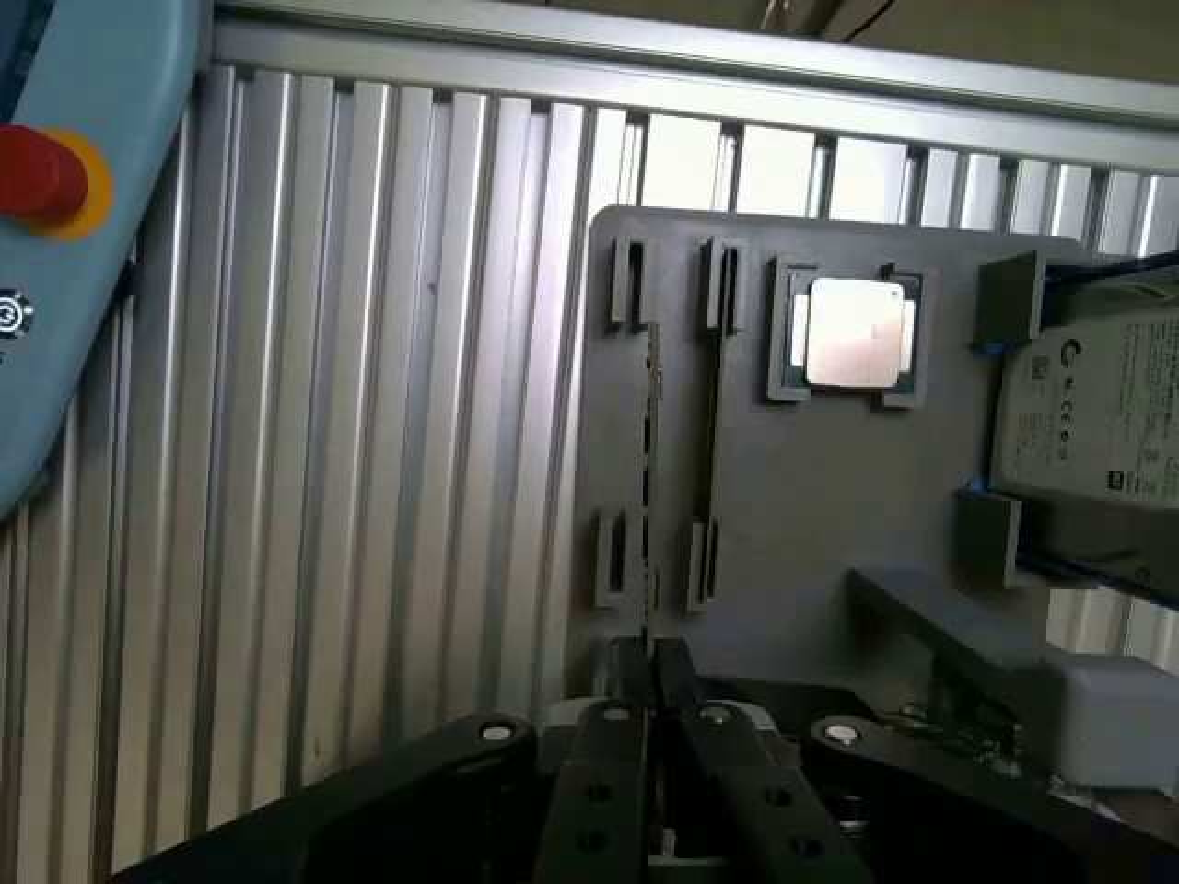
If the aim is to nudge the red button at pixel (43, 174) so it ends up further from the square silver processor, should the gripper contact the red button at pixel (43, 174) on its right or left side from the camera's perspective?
Right

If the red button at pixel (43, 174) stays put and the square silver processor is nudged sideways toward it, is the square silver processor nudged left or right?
Left

